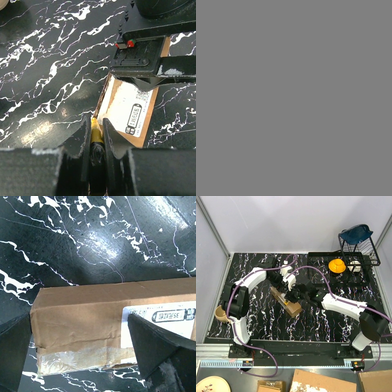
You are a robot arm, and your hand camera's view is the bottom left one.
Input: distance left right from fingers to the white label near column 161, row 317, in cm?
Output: 7.6 cm right
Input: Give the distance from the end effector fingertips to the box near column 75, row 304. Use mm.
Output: roughly 16 mm
